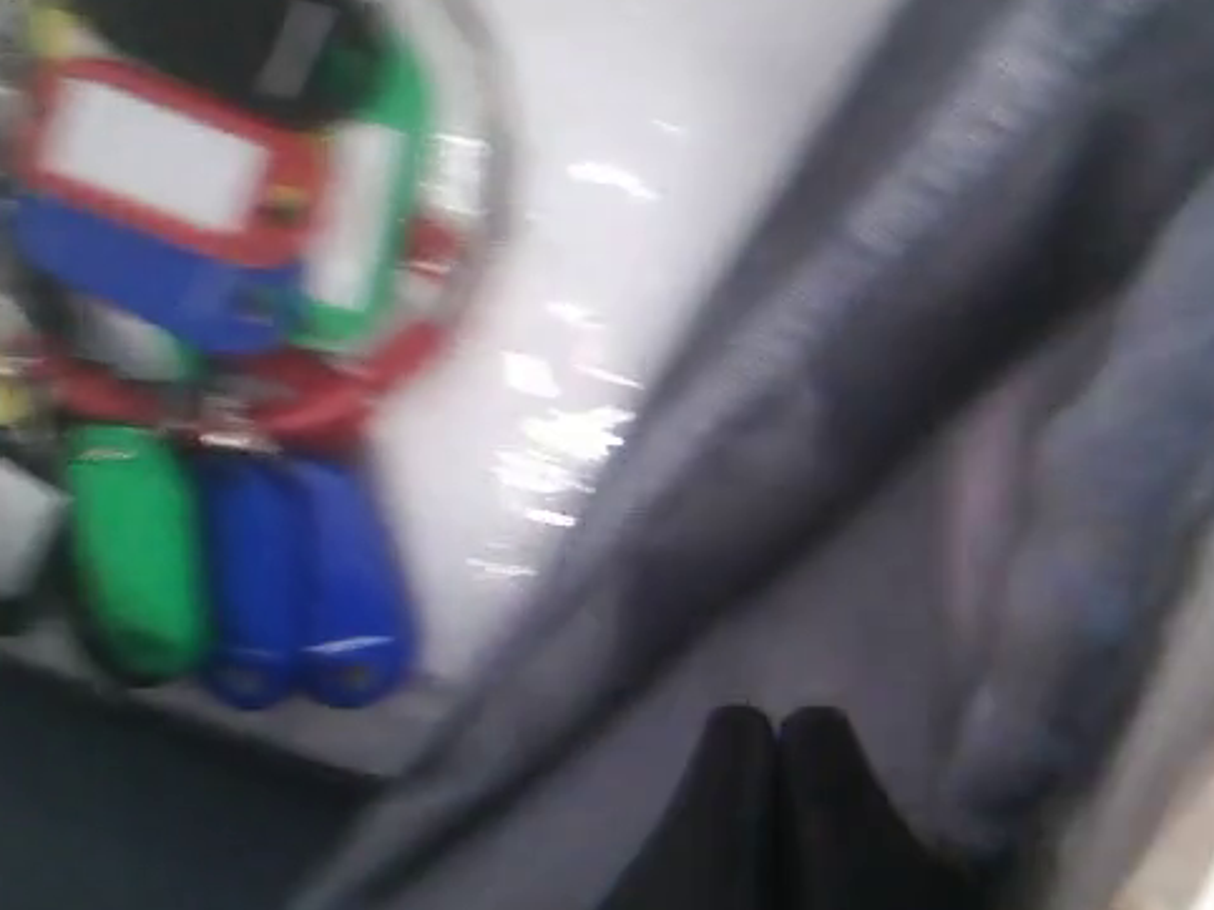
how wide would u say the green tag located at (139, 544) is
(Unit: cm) About 2.2 centimetres.
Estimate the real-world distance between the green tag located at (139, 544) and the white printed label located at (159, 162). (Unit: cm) Approximately 6.2 centimetres.
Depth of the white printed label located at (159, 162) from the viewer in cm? The white printed label located at (159, 162) sits about 19.4 centimetres away.
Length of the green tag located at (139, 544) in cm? Estimated 4.3 centimetres.
